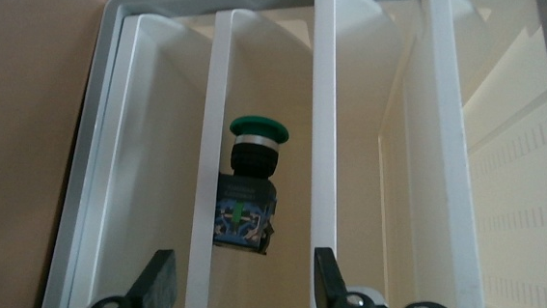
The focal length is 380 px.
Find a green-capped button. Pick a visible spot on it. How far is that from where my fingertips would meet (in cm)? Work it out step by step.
Where the fingertips would meet: pixel (245, 266), depth ≈ 16.4 cm
Green-capped button: pixel (252, 179), depth ≈ 21.5 cm
Ahead = object depth - fingertip depth = 21.5 - 16.4 = 5.1 cm
Right of the fingertips ≈ 0.1 cm
Down from the fingertips ≈ -3.1 cm
Straight-line distance = √(ahead² + right² + down²) = √(5.1² + 0.1² + (-3.1)²) = 6.0 cm
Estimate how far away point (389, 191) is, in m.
0.403
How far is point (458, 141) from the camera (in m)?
0.197
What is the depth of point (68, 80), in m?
0.229
